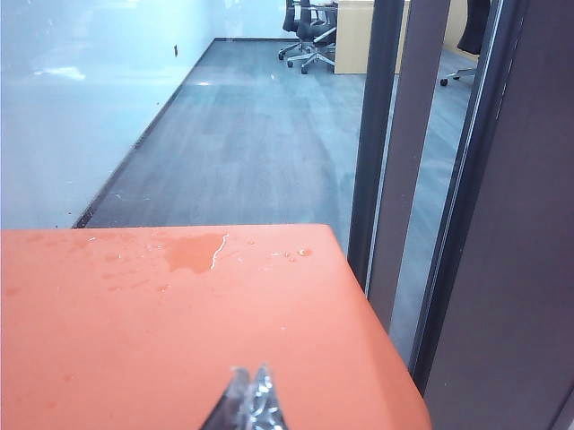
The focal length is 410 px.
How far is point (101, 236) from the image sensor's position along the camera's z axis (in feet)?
1.571

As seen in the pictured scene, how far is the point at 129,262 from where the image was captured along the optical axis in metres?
0.437

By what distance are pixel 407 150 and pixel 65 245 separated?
0.396m

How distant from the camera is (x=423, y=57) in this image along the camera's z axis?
15.67 inches

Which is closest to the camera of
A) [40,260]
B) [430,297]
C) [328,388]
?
[328,388]

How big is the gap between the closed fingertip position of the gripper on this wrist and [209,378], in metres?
0.241

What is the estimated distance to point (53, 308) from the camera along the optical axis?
376 mm

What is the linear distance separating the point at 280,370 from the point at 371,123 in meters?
0.339

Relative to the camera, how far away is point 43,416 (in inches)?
11.16

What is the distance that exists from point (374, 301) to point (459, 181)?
0.611ft

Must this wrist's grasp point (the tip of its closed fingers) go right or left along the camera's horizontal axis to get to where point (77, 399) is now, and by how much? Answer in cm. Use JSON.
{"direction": "left", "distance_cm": 14.6}

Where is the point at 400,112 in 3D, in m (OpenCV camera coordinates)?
(0.113, -0.106, 0.427)

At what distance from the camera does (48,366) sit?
320 mm

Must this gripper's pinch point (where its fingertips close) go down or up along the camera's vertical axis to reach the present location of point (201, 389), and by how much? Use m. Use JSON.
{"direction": "down", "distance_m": 0.094}

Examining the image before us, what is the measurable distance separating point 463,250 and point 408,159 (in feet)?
0.576

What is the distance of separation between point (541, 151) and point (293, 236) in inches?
11.11

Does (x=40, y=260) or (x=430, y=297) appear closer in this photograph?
(x=40, y=260)

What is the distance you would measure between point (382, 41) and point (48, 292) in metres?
0.449

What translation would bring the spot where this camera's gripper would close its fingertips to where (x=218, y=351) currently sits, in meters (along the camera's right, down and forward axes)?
(-0.052, 0.076, 0.240)

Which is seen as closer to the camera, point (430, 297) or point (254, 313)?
point (254, 313)

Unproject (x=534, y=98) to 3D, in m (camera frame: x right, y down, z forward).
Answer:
(0.249, -0.118, 0.422)

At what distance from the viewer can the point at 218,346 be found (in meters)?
0.341

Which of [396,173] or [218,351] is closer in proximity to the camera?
[218,351]

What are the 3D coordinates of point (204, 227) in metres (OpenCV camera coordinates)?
(-0.107, 0.017, 0.500)

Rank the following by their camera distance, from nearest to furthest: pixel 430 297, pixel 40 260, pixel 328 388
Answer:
1. pixel 328 388
2. pixel 40 260
3. pixel 430 297

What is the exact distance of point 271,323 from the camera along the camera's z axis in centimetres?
36.3

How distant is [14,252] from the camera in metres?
0.450
